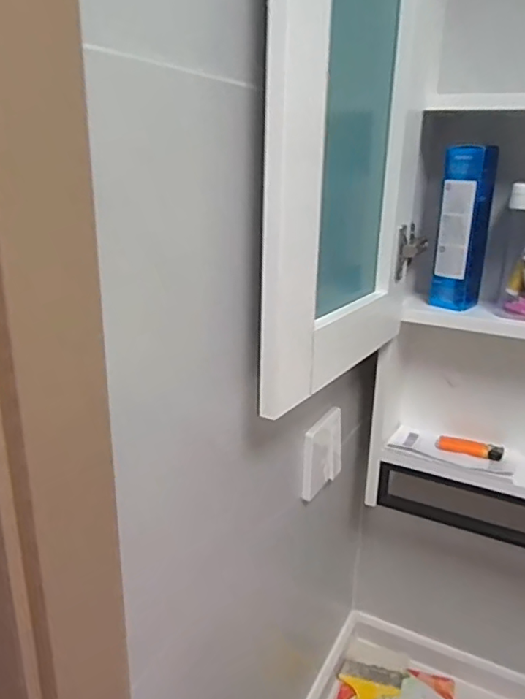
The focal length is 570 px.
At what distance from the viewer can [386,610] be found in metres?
0.924

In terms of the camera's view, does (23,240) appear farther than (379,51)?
No

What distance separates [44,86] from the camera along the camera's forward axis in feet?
0.780

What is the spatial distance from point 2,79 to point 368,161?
17.20 inches

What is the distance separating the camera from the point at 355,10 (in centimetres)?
54.3

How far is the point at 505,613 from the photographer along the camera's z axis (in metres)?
0.844

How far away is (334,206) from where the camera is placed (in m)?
0.625

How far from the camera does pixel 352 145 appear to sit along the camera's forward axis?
593mm

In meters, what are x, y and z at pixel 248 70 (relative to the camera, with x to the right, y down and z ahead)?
(-0.009, -0.191, 0.393)

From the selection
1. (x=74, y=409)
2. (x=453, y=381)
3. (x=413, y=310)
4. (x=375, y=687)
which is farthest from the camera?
(x=375, y=687)

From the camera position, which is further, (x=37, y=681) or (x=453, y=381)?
(x=453, y=381)

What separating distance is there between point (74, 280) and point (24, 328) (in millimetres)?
34

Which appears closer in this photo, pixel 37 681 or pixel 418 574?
pixel 37 681

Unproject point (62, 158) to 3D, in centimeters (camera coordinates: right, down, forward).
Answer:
(-8.7, -8.3, 25.2)

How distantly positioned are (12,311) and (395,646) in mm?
895

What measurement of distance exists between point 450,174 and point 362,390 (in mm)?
296

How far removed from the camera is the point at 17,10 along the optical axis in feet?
0.731

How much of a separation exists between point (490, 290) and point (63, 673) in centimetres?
60.0

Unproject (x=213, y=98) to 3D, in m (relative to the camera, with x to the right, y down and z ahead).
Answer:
(-0.033, -0.172, 0.393)

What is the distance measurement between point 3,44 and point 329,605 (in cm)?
87.2

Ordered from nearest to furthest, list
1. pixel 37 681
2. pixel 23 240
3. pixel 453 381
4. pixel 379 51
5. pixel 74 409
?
pixel 23 240, pixel 74 409, pixel 37 681, pixel 379 51, pixel 453 381

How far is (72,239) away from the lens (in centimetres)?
26.2

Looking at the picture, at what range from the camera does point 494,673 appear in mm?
851
